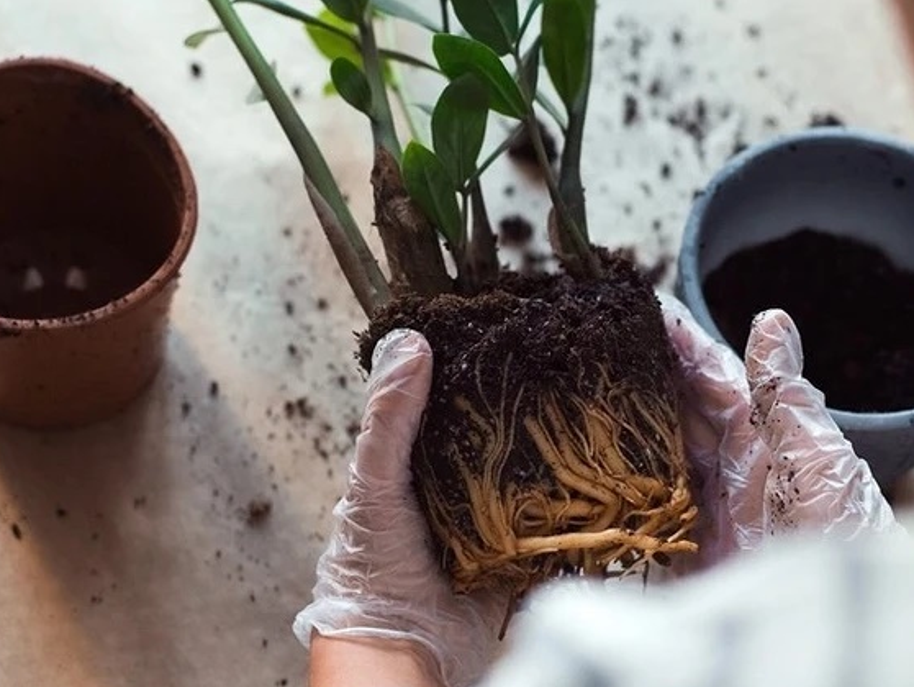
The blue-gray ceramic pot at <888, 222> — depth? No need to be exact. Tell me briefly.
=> 97 cm.
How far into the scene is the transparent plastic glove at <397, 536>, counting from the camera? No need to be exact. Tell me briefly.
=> 81 cm.
